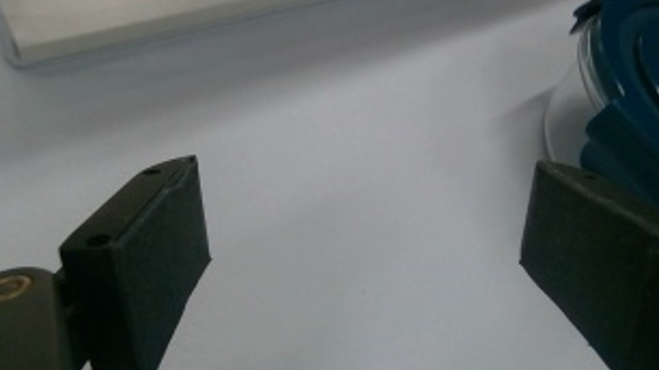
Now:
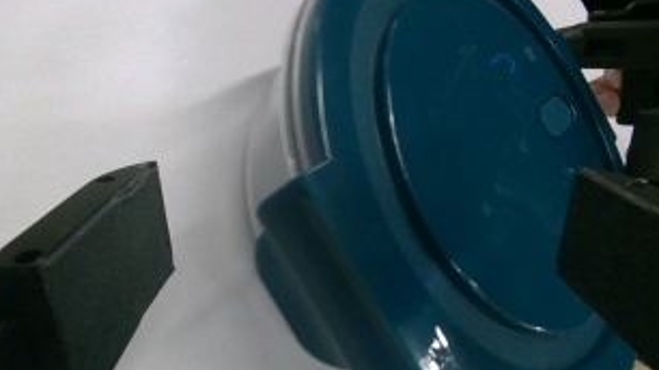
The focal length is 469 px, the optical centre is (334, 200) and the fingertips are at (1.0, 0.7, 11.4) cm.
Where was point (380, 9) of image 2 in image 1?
[629, 32]
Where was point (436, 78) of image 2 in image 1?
out of view
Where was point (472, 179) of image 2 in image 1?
out of view
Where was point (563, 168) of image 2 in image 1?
out of view
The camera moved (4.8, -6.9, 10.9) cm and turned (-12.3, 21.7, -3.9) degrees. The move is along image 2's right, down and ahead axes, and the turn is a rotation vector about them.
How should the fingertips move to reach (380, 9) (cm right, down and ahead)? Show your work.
Match in image 1: (629, 32)
Lens distortion: too large to triangulate
Depth ≈ 12.3 cm
Right of the camera = (x - centre x) * depth / focal length = (380 - 334) * 12.3 / 469 = 1.2 cm
Down from the camera = (y - centre y) * depth / focal length = (9 - 200) * 12.3 / 469 = -5.0 cm
Offset = (right, down, depth) - fingertips = (1.2, -5.0, 12.3) - (1.0, 0.7, 11.4) = (0.2, -5.7, 0.9) cm
Would closing now pinch that exact spot? no
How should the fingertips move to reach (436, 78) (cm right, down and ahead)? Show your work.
Match in image 1: out of view, so can't triangulate
Depth ≈ 12.5 cm
Right of the camera = (x - centre x) * depth / focal length = (436 - 334) * 12.5 / 469 = 2.7 cm
Down from the camera = (y - centre y) * depth / focal length = (78 - 200) * 12.5 / 469 = -3.3 cm
Offset = (right, down, depth) - fingertips = (2.7, -3.3, 12.5) - (1.0, 0.7, 11.4) = (1.7, -4.0, 1.1) cm
Would closing now pinch that exact spot? no
